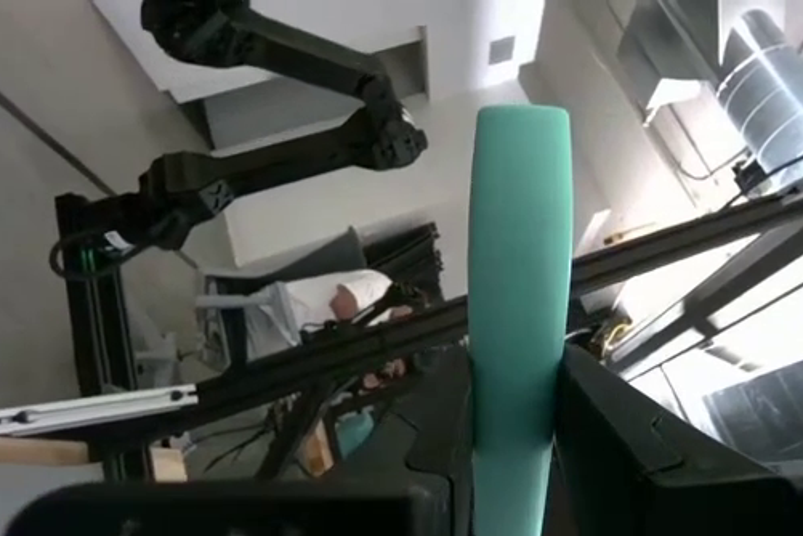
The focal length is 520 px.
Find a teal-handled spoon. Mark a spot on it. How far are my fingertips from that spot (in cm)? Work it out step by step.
Where the fingertips would meet: pixel (523, 373), depth ≈ 10.9 cm
Teal-handled spoon: pixel (518, 305), depth ≈ 9.0 cm
Ahead = object depth - fingertip depth = 9.0 - 10.9 = -1.9 cm
Right of the fingertips ≈ -0.3 cm
Down from the fingertips ≈ -1.5 cm
Total distance = sqrt(ahead^2 + right^2 + down^2) = sqrt((-1.9)^2 + (-0.3)^2 + (-1.5)^2) = 2.4 cm
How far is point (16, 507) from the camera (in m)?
0.393
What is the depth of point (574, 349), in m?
0.106
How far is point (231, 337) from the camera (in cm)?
202.2
